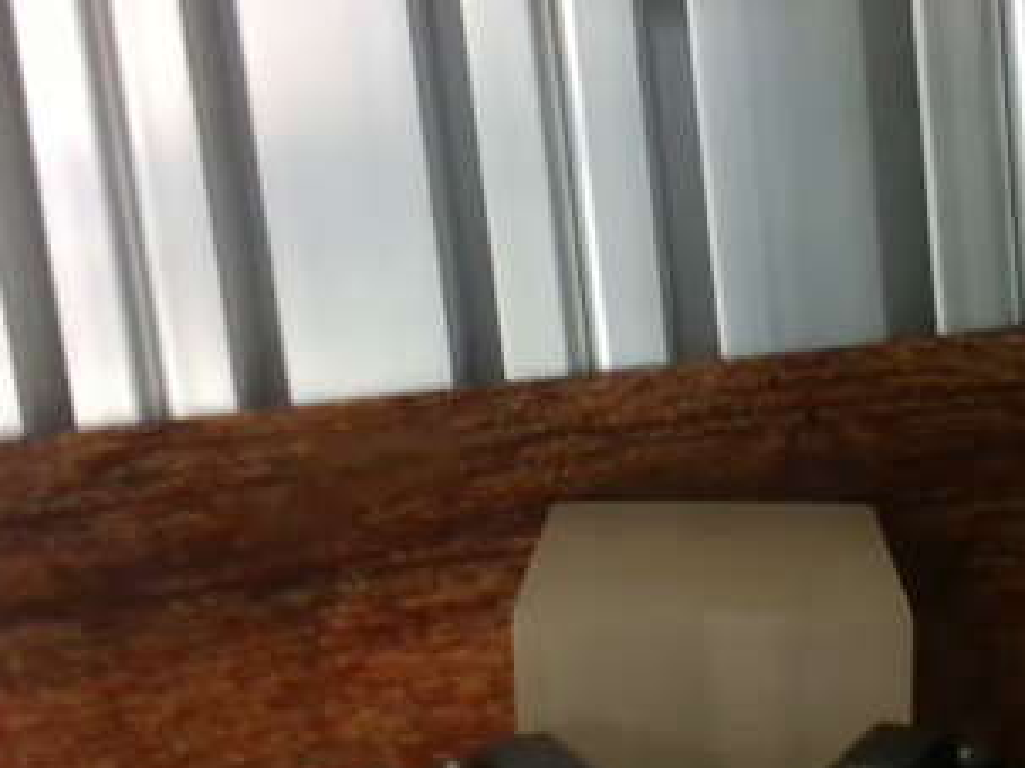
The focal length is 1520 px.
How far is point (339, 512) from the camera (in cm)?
28.2
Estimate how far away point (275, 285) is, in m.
0.28
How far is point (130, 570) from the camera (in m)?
0.28
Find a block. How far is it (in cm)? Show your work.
Location: (712, 644)
Edge pixels: (515, 654), (911, 654)
Size in pixels = 911 - 515 = 396 px
Physical size ≈ 4.9 cm
Distance from the camera = focal length · physical size / size in pixels = 1520 · 4.9 / 396 = 18.8 cm
